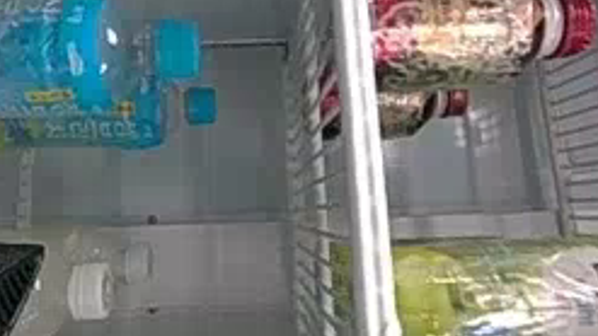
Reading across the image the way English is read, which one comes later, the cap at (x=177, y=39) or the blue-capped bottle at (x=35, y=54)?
the cap
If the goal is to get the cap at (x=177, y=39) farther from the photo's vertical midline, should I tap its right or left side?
right
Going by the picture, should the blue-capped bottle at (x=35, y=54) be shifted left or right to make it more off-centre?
left
